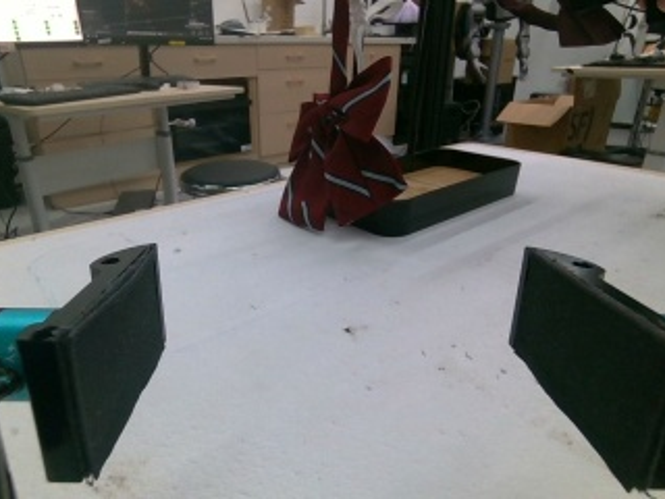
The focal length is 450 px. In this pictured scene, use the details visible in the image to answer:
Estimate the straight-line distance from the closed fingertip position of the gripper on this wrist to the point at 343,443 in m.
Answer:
0.086

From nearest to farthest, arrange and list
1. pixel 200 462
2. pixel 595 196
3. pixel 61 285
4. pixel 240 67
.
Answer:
1. pixel 200 462
2. pixel 61 285
3. pixel 595 196
4. pixel 240 67

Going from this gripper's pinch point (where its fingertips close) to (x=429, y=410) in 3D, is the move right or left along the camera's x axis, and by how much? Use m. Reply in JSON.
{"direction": "right", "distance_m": 0.039}

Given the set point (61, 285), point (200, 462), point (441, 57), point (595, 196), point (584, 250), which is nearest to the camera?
point (200, 462)

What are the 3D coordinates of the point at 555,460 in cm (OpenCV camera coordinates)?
(7.9, 7.5, 16.8)

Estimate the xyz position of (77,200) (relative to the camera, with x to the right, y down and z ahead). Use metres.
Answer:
(-1.359, -0.262, 2.294)

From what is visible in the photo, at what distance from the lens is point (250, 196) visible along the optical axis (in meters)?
0.442

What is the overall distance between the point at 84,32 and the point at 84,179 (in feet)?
1.752

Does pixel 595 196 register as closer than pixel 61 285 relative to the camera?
No

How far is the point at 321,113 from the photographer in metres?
0.345

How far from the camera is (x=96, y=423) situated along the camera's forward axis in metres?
0.068

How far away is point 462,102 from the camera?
3489mm

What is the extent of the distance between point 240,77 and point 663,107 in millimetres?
2043

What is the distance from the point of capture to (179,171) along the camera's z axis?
2.579 metres

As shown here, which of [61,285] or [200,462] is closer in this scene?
[200,462]

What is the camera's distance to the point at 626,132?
3706 mm

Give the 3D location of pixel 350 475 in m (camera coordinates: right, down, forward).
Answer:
(0.006, 0.078, 0.157)

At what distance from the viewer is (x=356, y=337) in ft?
0.761

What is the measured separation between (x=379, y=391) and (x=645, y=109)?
4239mm

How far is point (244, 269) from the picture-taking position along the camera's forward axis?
11.74 inches

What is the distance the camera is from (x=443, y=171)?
0.503 metres

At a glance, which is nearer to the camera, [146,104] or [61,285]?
[61,285]

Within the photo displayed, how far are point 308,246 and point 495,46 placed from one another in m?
3.444

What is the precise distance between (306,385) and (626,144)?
4.097m

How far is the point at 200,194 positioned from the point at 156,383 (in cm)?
116.1

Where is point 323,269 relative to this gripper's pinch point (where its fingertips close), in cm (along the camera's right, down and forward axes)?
(-0.6, 0.6, 18.7)

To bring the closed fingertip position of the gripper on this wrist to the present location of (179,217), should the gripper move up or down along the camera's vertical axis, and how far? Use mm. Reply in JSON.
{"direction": "up", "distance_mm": 36}
